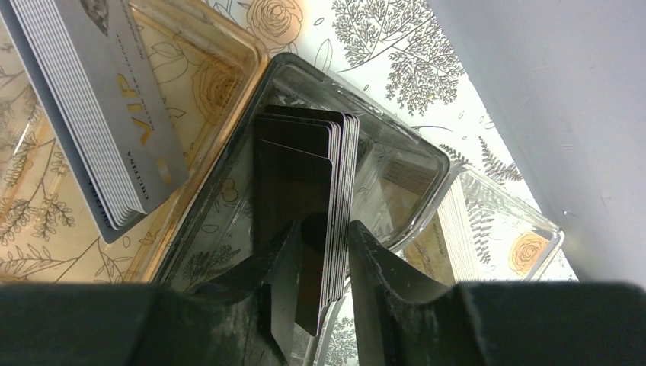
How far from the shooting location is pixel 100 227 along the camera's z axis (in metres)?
0.110

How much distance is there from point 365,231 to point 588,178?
0.188m

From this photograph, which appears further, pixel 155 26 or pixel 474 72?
pixel 474 72

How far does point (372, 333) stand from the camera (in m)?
0.070

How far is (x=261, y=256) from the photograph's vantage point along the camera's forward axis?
9.9 cm

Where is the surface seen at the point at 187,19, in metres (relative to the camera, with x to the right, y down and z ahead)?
(-0.064, -0.077, 0.150)

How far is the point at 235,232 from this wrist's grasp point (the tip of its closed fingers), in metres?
0.060

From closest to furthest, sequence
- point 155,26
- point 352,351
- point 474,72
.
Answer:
point 155,26 → point 474,72 → point 352,351

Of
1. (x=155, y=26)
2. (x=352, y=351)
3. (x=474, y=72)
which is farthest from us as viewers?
(x=352, y=351)

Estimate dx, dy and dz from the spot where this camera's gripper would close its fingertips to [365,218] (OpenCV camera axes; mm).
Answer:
(25, 1, 52)

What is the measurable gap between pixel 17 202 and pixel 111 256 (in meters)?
0.047

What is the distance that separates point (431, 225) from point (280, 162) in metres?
0.079

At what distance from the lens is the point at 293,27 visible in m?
0.164

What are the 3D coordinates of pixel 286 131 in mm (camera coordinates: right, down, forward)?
(-18, -25, 151)

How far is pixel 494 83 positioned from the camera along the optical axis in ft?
0.659

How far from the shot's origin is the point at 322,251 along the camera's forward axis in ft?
0.459

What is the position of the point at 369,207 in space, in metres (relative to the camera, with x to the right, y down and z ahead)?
(0.026, 0.013, 0.200)

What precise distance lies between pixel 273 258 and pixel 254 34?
0.116m

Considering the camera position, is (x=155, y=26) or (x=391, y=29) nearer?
(x=155, y=26)

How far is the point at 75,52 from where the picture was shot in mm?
97

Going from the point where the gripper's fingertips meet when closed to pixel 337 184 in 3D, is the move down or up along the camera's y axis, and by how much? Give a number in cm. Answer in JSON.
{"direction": "up", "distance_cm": 1.9}

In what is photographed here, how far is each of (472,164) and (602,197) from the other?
0.097 meters

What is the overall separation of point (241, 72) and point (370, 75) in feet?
0.226

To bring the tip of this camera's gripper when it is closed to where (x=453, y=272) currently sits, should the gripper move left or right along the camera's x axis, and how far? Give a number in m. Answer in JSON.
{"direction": "right", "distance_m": 0.063}

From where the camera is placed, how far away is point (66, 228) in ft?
0.526

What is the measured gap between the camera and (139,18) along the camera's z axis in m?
0.145
